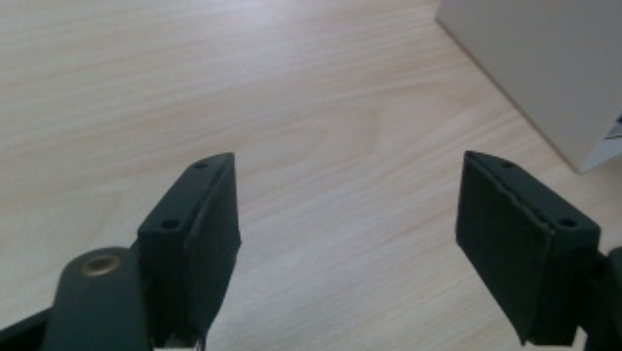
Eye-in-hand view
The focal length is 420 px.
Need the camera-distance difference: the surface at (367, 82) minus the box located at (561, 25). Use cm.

4 centimeters

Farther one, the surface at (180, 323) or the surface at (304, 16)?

the surface at (304, 16)

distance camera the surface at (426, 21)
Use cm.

26 centimeters

